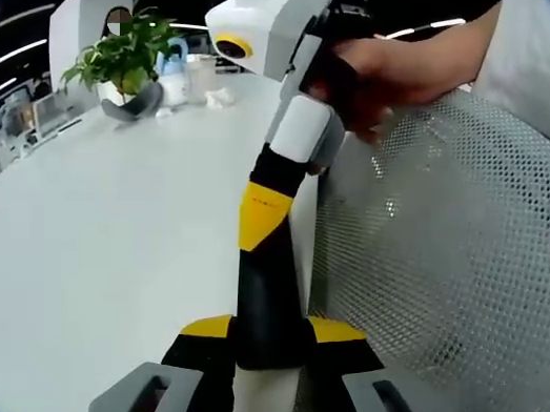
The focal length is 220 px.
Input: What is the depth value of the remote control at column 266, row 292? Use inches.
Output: ~4.8 inches
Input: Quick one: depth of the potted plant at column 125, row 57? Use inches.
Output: ~14.9 inches
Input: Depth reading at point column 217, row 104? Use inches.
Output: ~19.3 inches
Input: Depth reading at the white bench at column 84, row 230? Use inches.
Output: ~6.7 inches
